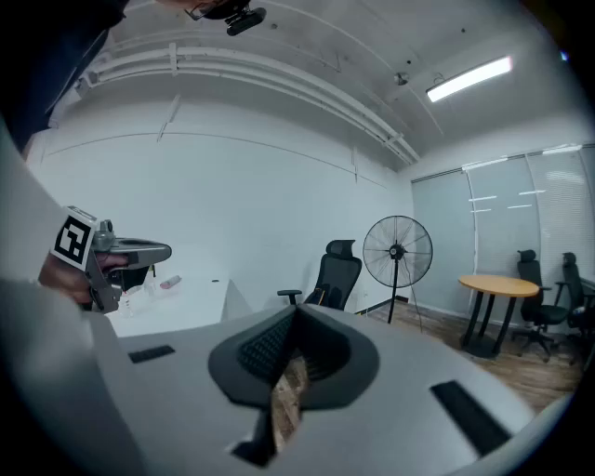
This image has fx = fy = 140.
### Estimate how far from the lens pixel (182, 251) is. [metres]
Somewhere near 1.019 m.

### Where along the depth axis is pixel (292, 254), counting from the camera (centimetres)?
Estimated at 144.5 cm.

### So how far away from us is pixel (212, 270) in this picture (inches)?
Close to 44.3 in.

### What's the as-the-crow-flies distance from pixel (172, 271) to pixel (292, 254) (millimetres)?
About 1148 mm.

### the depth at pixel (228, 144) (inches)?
That's 45.8 in.

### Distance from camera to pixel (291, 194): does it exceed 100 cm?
yes

